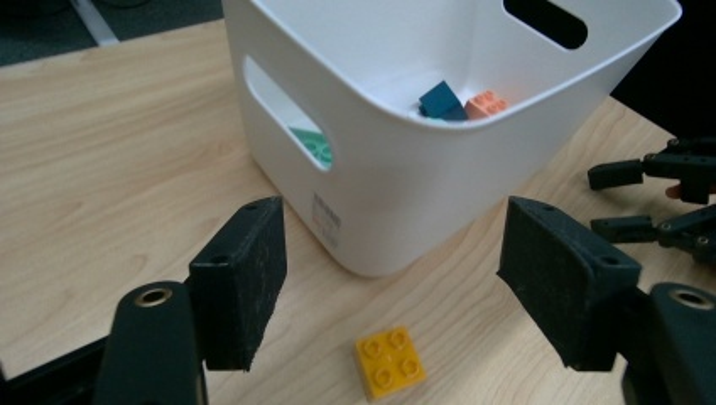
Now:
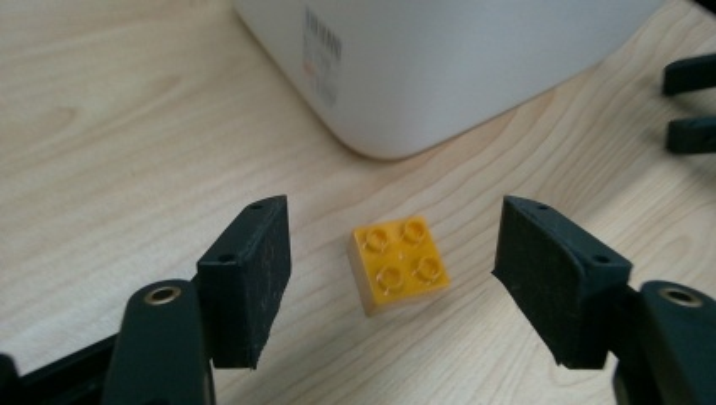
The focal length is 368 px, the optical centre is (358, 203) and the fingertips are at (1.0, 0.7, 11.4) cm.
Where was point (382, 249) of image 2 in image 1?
[376, 356]
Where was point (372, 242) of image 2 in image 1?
[369, 351]
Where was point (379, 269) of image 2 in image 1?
[375, 371]
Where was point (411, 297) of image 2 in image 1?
[399, 388]
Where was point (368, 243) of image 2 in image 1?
[366, 352]
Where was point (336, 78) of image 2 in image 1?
[337, 235]
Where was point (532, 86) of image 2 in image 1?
[488, 200]
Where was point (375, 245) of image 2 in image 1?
[371, 354]
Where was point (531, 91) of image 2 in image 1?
[487, 204]
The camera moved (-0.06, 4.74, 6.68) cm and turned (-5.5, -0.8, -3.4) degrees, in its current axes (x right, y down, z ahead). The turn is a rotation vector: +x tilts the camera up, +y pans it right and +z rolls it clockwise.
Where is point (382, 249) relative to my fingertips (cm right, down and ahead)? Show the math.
Match in image 1: (376, 356)
Lens distortion: small
With the camera's turn undone = (376, 356) rotated by (5.5, 0.8, 3.4) degrees = (373, 317)
Shift in y = 317 − 249 = 68 px
Pixels from centre = 317 − 203 = 114 px
Depth = (focal length × move down − pixels from centre × move ahead) ÷ shift = (368 × 4.74 − 114 × 6.68) ÷ 68 = (1744.32 − 761.52) ÷ 68 = 982.8 ÷ 68 = 14.5 cm
Right of the camera = (x − centre x) × depth ÷ focal length = (382 − 358) × 14.5 ÷ 368 = 0.9 cm
Down from the camera = (y − centre y) × depth ÷ focal length = (249 − 203) × 14.5 ÷ 368 = 1.8 cm
From the fingertips = (right, down, depth) − fingertips = (0.9, 1.8, 14.5) − (1.0, 0.7, 11.4) = (-0.1, 1.1, 3.1) cm
Between the fingers? no
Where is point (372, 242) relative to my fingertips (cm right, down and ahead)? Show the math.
Match in image 1: (369, 351)
Lens distortion: small
With the camera's turn undone = (369, 351) rotated by (5.5, 0.8, 3.4) degrees = (366, 312)
Shift in y = 312 − 242 = 70 px
Pixels from centre = 312 − 203 = 109 px
Depth = (focal length × move down − pixels from centre × move ahead) ÷ shift = (368 × 4.74 − 109 × 6.68) ÷ 70 = (1744.32 − 728.12) ÷ 70 = 1016.2 ÷ 70 = 14.5 cm
Right of the camera = (x − centre x) × depth ÷ focal length = (372 − 358) × 14.5 ÷ 368 = 0.6 cm
Down from the camera = (y − centre y) × depth ÷ focal length = (242 − 203) × 14.5 ÷ 368 = 1.5 cm
From the fingertips = (right, down, depth) − fingertips = (0.6, 1.5, 14.5) − (1.0, 0.7, 11.4) = (-0.4, 0.8, 3.1) cm
Between the fingers? no
